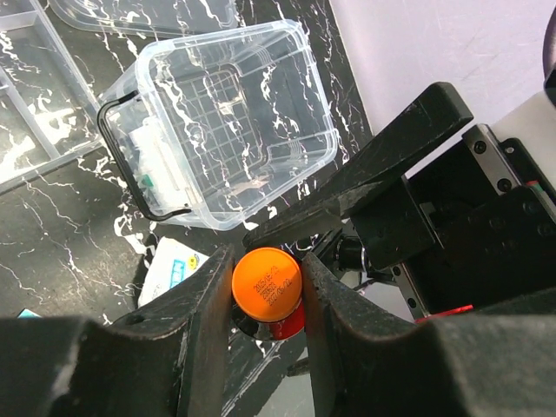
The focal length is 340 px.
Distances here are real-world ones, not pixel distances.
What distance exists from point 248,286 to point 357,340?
81 millimetres

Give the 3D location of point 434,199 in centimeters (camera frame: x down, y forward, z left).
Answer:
(-0.6, 17.9, -8.6)

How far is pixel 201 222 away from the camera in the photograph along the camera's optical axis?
30.2 cm

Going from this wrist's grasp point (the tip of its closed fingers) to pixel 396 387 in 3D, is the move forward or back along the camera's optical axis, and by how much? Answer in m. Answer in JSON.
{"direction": "back", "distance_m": 0.103}

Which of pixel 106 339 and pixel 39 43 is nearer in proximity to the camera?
pixel 106 339

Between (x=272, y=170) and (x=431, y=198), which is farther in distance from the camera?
(x=272, y=170)

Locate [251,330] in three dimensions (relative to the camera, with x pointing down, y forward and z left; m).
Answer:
(0.047, 0.134, 0.008)

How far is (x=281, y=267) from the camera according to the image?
134 millimetres

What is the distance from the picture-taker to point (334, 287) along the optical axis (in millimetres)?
97

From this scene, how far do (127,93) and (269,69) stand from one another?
21.5 centimetres

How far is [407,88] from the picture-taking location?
0.672 m

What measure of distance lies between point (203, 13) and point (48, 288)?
0.369 m

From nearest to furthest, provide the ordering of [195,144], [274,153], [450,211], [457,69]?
[450,211]
[195,144]
[274,153]
[457,69]

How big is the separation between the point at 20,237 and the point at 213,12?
1.154ft

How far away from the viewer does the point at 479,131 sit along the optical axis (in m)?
0.152

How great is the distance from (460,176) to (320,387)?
12.6 cm

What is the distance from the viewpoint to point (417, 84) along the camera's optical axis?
65.7cm

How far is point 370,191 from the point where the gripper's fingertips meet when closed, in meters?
0.062

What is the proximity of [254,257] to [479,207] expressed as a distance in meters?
0.103

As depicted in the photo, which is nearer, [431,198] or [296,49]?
[431,198]

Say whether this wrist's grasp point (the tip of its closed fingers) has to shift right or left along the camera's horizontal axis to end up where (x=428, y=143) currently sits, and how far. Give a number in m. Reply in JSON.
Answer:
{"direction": "right", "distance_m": 0.069}

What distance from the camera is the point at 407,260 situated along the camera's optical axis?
18.9cm

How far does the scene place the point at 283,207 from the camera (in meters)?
0.533

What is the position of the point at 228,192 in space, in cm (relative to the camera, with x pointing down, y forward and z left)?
(-2.4, 45.1, 5.7)

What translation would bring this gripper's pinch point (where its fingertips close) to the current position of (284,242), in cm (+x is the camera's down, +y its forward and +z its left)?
(-0.2, 3.3, -0.9)

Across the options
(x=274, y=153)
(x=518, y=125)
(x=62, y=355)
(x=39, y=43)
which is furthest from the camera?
(x=274, y=153)

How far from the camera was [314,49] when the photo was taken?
0.589 meters
